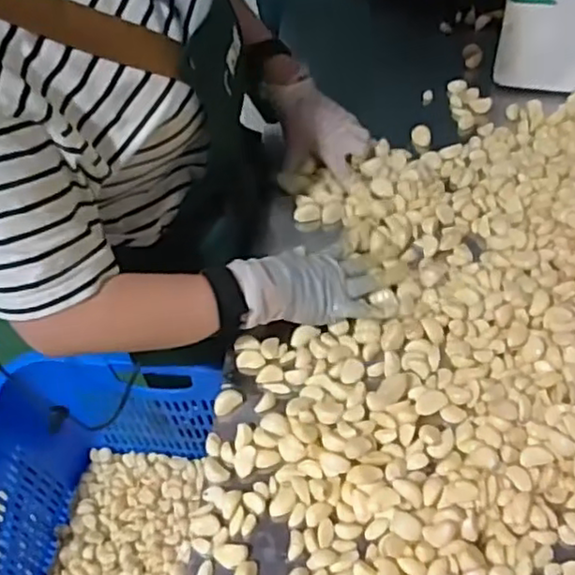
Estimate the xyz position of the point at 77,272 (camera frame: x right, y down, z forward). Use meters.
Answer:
(-0.179, -0.010, 0.574)

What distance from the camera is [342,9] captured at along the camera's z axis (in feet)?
3.773

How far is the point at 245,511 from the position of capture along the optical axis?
1.899 ft

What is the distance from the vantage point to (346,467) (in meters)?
0.586

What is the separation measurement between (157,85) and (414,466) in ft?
1.336

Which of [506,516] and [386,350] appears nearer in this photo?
[506,516]

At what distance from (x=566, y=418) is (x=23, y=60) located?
20.90 inches

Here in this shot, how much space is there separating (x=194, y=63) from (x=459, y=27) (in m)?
0.593

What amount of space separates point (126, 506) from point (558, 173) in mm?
806

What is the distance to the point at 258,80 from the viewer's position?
843 millimetres

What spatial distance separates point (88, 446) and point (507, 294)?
73.5 cm

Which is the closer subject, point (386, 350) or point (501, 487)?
point (501, 487)

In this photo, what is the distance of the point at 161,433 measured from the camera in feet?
3.412

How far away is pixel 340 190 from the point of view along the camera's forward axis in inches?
32.71

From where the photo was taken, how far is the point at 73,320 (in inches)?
22.54

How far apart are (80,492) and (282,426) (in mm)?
590

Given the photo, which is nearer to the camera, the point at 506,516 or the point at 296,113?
the point at 506,516

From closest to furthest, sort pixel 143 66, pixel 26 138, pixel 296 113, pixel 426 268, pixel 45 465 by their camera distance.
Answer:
pixel 26 138 → pixel 143 66 → pixel 426 268 → pixel 296 113 → pixel 45 465

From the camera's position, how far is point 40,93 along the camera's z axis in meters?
0.534

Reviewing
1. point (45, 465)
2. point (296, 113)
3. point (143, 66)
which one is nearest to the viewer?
point (143, 66)

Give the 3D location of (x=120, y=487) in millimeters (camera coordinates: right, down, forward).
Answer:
(-272, 330, 1056)

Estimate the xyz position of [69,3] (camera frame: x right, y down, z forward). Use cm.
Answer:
(-16.9, -21.9, 54.7)

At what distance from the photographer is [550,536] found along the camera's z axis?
1.770 ft
